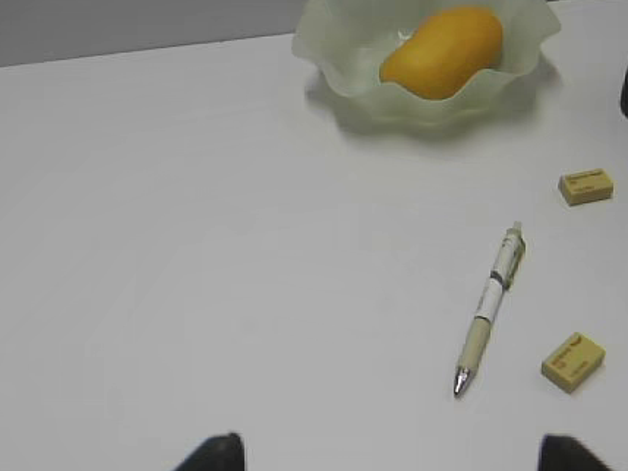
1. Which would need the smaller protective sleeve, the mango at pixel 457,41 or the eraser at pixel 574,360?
the eraser
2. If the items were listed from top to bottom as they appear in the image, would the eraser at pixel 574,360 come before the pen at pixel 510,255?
no
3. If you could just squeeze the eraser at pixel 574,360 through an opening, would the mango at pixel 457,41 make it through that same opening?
no
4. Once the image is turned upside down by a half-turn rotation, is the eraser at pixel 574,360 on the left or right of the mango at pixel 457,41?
left
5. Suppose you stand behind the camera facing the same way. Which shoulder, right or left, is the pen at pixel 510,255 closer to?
right
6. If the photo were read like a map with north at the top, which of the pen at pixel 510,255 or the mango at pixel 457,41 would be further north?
the mango
